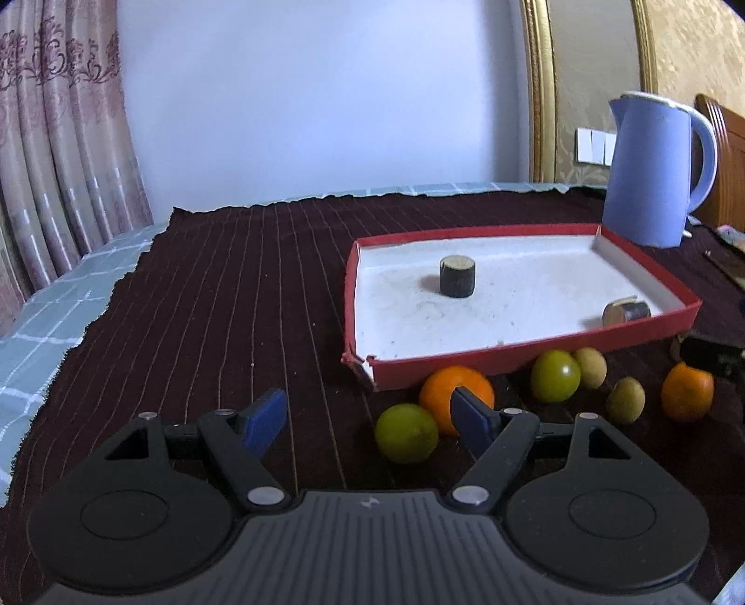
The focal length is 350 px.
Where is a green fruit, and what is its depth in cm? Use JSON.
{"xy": [407, 431], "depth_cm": 16.6}
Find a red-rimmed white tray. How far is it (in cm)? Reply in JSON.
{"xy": [547, 282], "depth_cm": 31.7}
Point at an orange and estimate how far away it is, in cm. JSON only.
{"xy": [438, 387], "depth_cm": 18.6}
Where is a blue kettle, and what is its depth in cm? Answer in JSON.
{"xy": [650, 198], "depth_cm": 35.9}
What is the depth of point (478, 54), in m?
0.696
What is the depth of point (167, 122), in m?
0.845
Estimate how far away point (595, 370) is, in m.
0.193
